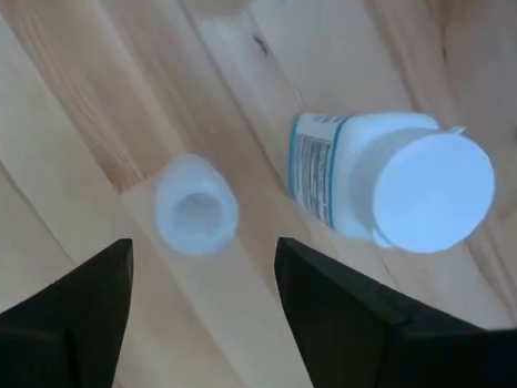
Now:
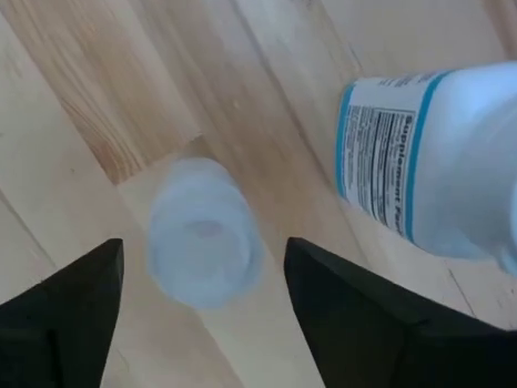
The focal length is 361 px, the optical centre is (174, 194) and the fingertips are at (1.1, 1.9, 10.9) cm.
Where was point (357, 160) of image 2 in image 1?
[301, 172]
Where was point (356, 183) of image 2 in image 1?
[301, 189]
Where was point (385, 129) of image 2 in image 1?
[316, 152]
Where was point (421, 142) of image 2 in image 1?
[334, 163]
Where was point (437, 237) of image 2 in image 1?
[345, 225]
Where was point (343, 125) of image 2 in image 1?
[293, 146]
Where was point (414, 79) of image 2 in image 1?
[331, 119]
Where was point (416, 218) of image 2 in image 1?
[334, 214]
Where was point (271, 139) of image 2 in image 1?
[241, 155]
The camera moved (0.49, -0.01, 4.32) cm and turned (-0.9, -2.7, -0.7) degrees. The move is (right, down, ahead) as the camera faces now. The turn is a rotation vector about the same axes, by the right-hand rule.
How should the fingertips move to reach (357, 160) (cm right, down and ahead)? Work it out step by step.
In image 1: (301, 172)
Lens distortion: small
Corrected for the turn = (301, 172) rotated by (0.9, 2.7, 0.7) degrees = (321, 168)
Disparity in x = 321 - 357 = -36 px
Pixels from centre = 321 - 174 = 147 px
Depth = (focal length * move right - pixels from centre * move ahead) / disparity = (361 * 0.49 - 147 * 4.32) / (-36) = (176.89 - 635.04) / (-36) = -458.15 / (-36) = 12.7 cm
Right of the camera = (x - centre x) * depth / focal length = (357 - 174) * 12.7 / 361 = 6.4 cm
Down from the camera = (y - centre y) * depth / focal length = (160 - 194) * 12.7 / 361 = -1.2 cm
From the fingertips = (right, down, depth) - fingertips = (6.4, -1.2, 12.7) - (1.1, 1.9, 10.9) = (5.3, -3.1, 1.8) cm
Between the fingers? no
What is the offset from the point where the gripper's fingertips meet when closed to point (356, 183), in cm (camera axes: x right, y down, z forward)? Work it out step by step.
In image 1: (301, 189)
Lens distortion: small
Corrected for the turn = (301, 189) rotated by (0.9, 2.7, 0.7) degrees = (321, 185)
Disparity in x = 321 - 356 = -35 px
Pixels from centre = 321 - 174 = 147 px
Depth = (focal length * move right - pixels from centre * move ahead) / disparity = (361 * 0.49 - 147 * 4.32) / (-35) = (176.89 - 635.04) / (-35) = -458.15 / (-35) = 13.1 cm
Right of the camera = (x - centre x) * depth / focal length = (356 - 174) * 13.1 / 361 = 6.6 cm
Down from the camera = (y - centre y) * depth / focal length = (183 - 194) * 13.1 / 361 = -0.4 cm
From the fingertips = (right, down, depth) - fingertips = (6.6, -0.4, 13.1) - (1.1, 1.9, 10.9) = (5.5, -2.3, 2.2) cm
Between the fingers? no
